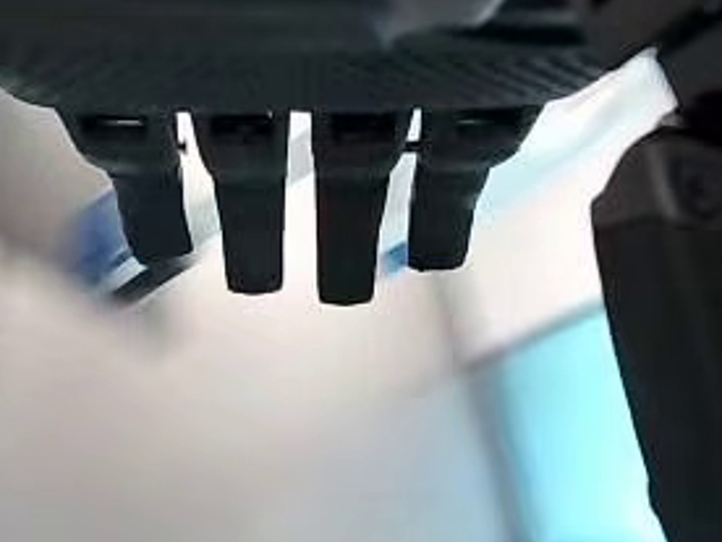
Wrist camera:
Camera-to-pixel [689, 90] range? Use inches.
2.6 inches.
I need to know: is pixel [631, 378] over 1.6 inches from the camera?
Yes.
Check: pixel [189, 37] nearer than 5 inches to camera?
Yes.
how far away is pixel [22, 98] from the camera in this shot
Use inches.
3.2 inches.
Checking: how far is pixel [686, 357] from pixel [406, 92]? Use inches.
1.4 inches.
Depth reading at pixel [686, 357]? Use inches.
2.9 inches.
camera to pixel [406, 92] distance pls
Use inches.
3.2 inches.
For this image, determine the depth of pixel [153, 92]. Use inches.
3.1 inches.
